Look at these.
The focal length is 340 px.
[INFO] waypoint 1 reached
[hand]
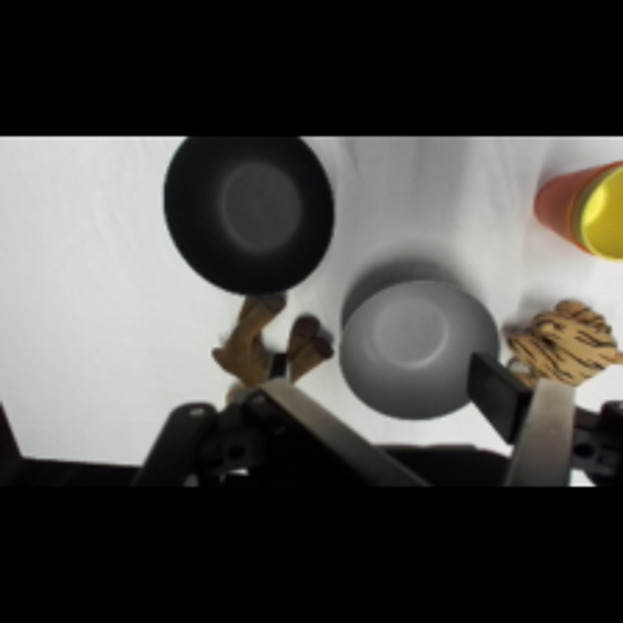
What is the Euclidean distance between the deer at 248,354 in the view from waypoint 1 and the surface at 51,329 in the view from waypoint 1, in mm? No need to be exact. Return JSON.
{"result_mm": 306}
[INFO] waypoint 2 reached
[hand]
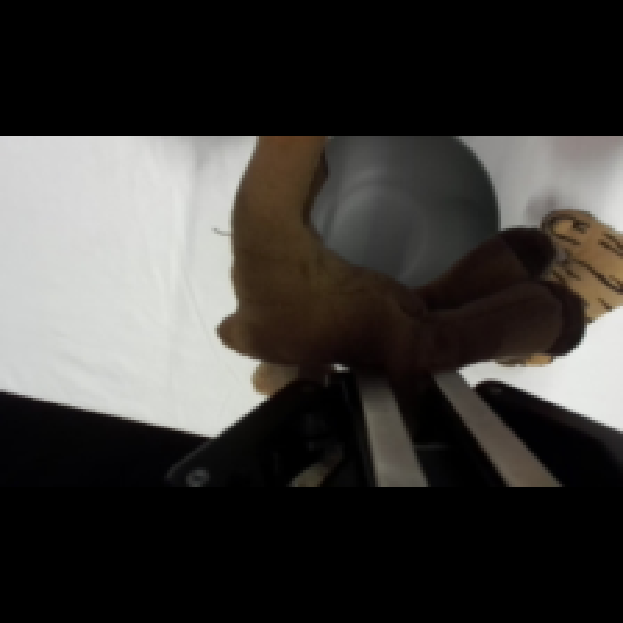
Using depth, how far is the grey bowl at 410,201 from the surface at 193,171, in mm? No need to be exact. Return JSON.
{"result_mm": 207}
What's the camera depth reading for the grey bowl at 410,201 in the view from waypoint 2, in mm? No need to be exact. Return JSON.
{"result_mm": 311}
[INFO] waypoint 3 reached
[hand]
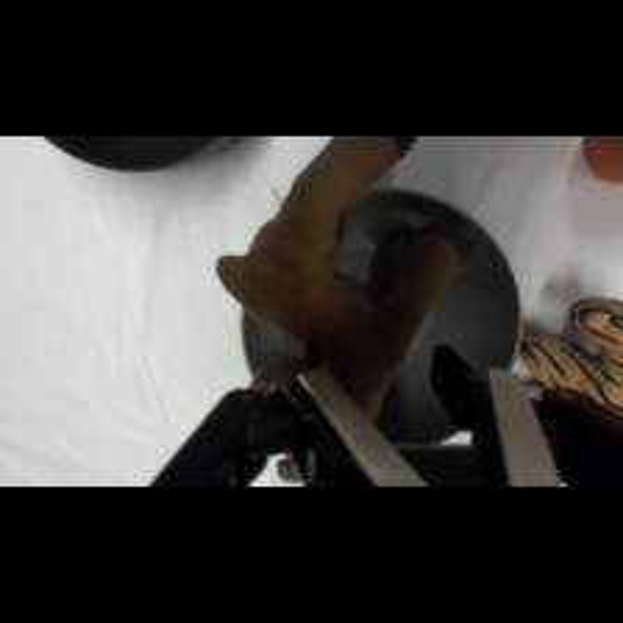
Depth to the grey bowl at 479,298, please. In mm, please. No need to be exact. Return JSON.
{"result_mm": 237}
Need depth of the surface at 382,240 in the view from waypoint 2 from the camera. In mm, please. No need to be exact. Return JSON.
{"result_mm": 322}
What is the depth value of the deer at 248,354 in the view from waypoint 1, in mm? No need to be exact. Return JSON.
{"result_mm": 411}
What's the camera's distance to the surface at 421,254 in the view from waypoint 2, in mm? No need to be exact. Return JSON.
{"result_mm": 320}
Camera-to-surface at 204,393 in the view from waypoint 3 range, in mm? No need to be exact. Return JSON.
{"result_mm": 294}
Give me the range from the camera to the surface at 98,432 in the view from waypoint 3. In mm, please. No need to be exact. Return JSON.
{"result_mm": 308}
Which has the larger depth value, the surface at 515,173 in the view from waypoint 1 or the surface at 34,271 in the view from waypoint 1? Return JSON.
{"result": "surface at 34,271 in the view from waypoint 1"}
